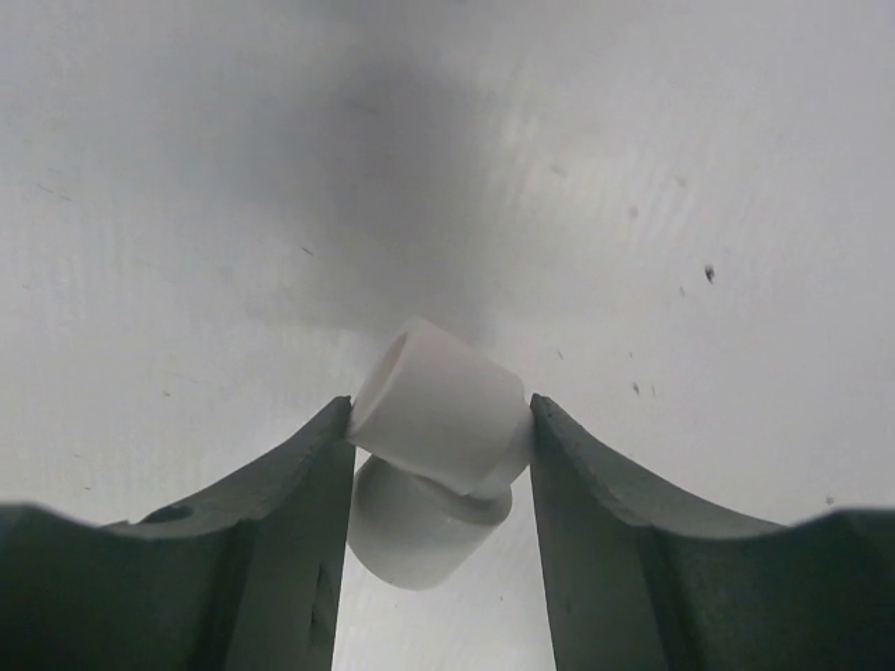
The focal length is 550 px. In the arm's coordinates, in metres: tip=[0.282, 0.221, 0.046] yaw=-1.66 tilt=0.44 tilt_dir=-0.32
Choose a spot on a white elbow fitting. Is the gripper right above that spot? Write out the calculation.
White elbow fitting: at (442, 422)
Where the gripper would land: (444, 407)
Error right in the picture ~ -0.002 m
Error up in the picture ~ 0.012 m, after correcting for the viewing angle (in raw pixels, the point is below the landing spot)
Picture right, in the arm's axes = (cos(yaw), sin(yaw)) = (cos(-1.66), sin(-1.66)) = (-0.089, -0.996)
Picture up, in the arm's axes = (-sin(yaw), cos(yaw)) = (0.996, -0.089)
Move = error right * picture right + error up * picture up = -0.002 * (-0.089, -0.996) + 0.012 * (0.996, -0.089) = (0.012, 0.001) m
New position = tip + move = (0.282, 0.221) + (0.012, 0.001) = (0.294, 0.222) m
Distance to move = sqrt(0.012**2 + 0.001**2) = 0.012 m
Lined up (within 0.02 m)? 0.012 < 0.02, so yes
